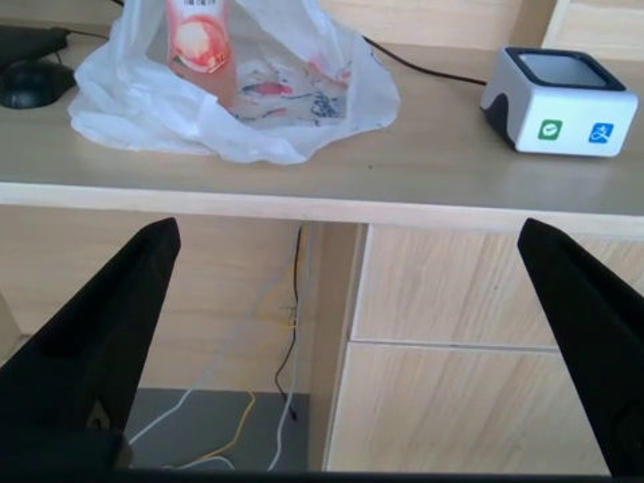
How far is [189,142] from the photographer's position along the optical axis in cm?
35.4

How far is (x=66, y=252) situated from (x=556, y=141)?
96.6cm

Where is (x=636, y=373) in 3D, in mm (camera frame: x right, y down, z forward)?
(59, 25, 82)

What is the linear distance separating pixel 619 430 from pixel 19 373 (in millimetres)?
112

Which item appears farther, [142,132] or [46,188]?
[142,132]

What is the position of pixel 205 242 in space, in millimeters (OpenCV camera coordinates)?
(-246, 3, 940)

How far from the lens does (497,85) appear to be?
44.3cm

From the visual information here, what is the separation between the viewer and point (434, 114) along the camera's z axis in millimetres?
478

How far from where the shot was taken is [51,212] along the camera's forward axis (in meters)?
0.904

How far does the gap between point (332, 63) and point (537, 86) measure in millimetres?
224

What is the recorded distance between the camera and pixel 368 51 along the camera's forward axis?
482mm

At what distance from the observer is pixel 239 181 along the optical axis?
13.07 inches

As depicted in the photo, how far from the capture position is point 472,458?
533 mm

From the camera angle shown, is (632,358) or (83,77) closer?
(632,358)

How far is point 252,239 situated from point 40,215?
43.9 centimetres

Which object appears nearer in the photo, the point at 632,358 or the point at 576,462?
the point at 632,358

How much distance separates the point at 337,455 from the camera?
0.530 m

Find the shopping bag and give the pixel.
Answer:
[227, 114]

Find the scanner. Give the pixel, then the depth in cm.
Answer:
(558,120), 38.7 cm
